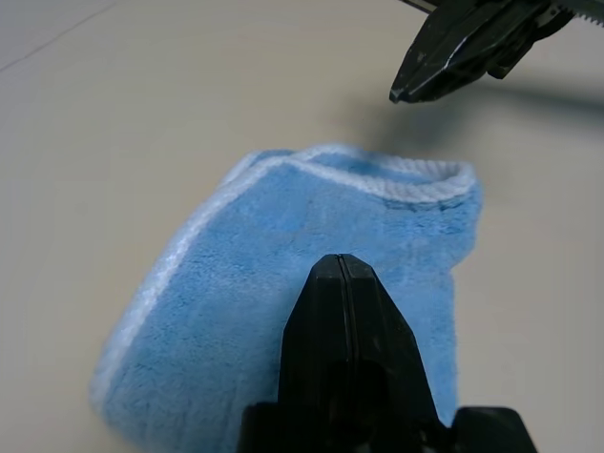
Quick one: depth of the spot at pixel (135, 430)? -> 12.2 centimeters.
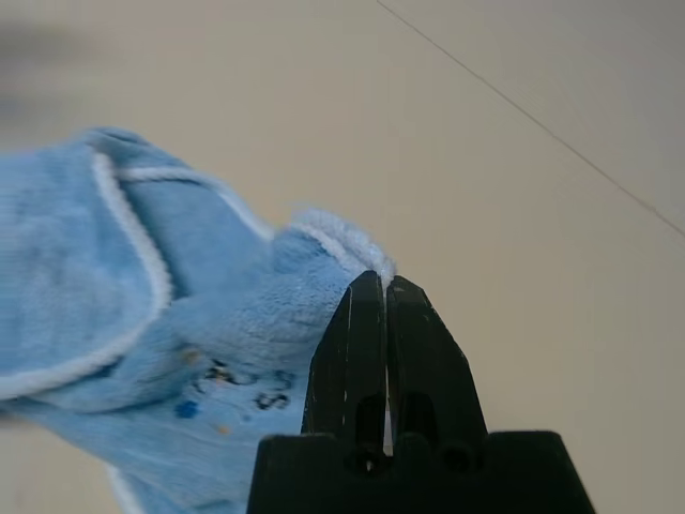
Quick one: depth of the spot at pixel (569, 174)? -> 34.8 centimeters.
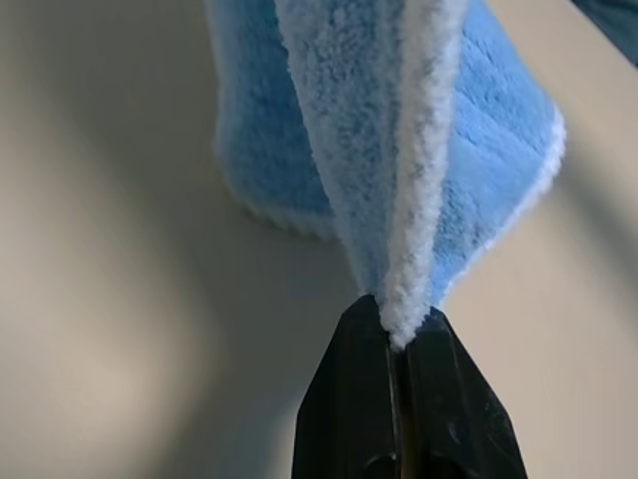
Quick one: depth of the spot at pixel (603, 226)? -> 33.3 centimeters.
